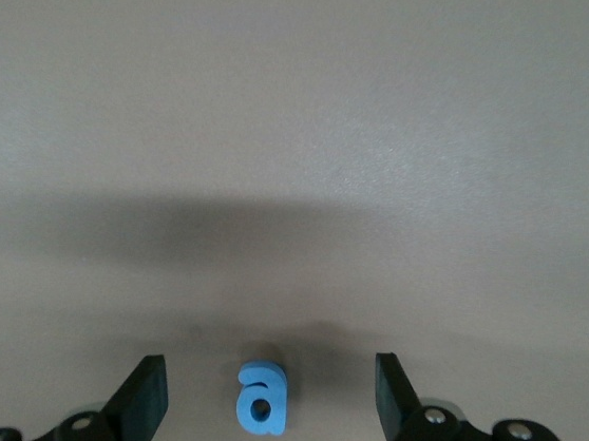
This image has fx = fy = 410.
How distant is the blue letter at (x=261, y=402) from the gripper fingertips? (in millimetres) 48mm
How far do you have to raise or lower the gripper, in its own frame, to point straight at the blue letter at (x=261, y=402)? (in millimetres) down by 35mm
